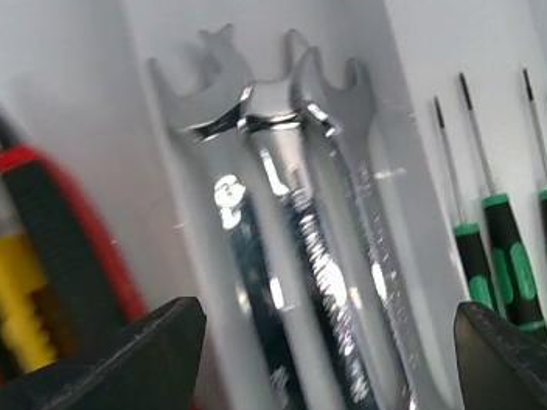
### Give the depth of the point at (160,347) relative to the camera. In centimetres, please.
12.2 centimeters

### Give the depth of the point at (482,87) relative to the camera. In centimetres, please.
23.0 centimeters

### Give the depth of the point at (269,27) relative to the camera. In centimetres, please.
21.9 centimeters

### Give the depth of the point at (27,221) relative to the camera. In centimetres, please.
17.0 centimeters

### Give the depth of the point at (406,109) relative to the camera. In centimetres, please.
20.7 centimeters

